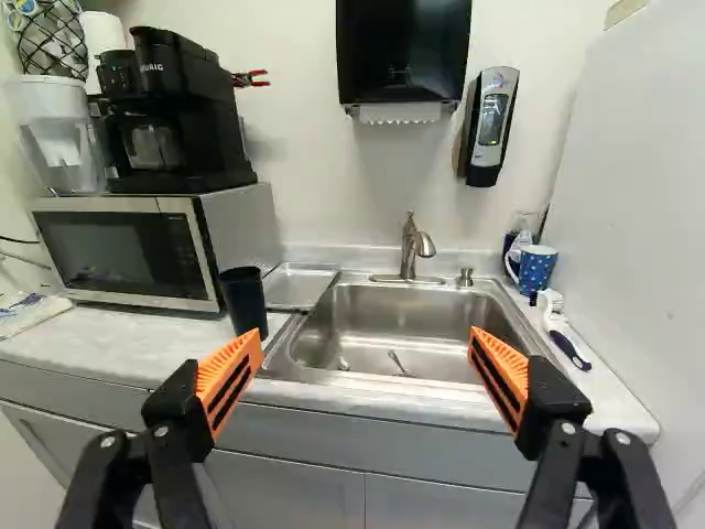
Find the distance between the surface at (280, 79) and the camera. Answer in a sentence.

The surface at (280, 79) sits 0.799 m from the camera.

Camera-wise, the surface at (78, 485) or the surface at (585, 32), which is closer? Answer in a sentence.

Of the surface at (78, 485) and the surface at (585, 32), the shallower in depth is the surface at (78, 485).

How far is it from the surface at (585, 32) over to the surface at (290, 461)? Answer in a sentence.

The surface at (585, 32) and the surface at (290, 461) sit about 1.267 m from each other.

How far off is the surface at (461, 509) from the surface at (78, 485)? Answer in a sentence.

A straight line from the surface at (78, 485) to the surface at (461, 509) would be 0.696 m long.

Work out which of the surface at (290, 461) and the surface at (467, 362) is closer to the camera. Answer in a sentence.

Comparing the surface at (290, 461) with the surface at (467, 362), the nearer to the camera is the surface at (290, 461).

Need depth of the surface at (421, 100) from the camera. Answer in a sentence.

The surface at (421, 100) lies at roughly 0.599 m from the camera.

